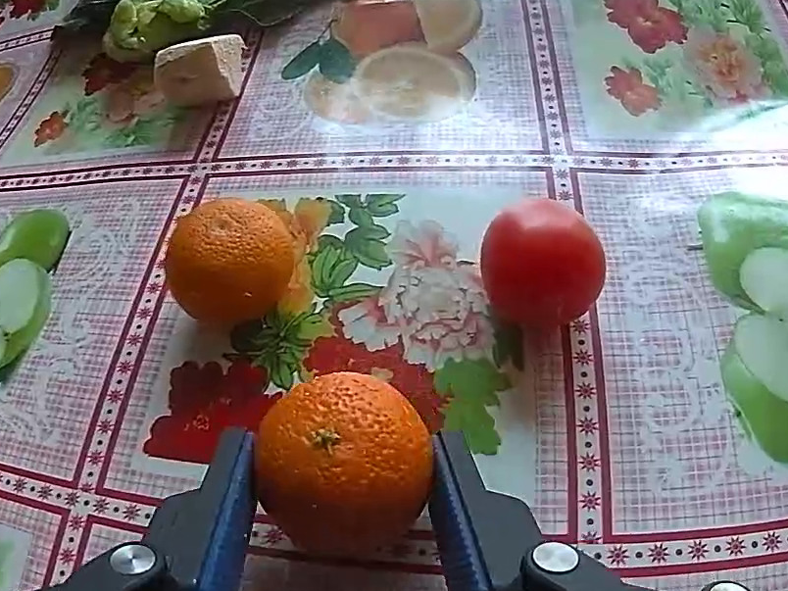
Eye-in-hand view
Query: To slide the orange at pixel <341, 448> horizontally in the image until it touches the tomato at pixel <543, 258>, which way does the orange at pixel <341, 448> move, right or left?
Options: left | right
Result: right
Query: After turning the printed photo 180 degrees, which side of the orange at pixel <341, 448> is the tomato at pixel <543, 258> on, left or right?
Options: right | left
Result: left
